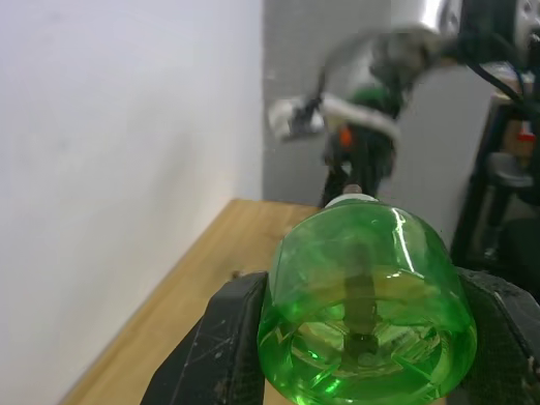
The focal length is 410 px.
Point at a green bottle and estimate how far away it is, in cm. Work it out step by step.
Position in the image: (367, 334)
Endpoints: (267, 289), (475, 331)
Span in pixels = sqrt((475 - 267)^2 + (331 - 289)^2) = 212 px
Actual span ≈ 4.1 cm
Distance from the camera = focal length * actual span / span in pixels = 410 * 4.1 / 212 = 7.9 cm
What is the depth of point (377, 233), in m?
0.083
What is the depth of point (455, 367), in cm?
7.9
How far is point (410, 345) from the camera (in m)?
0.081
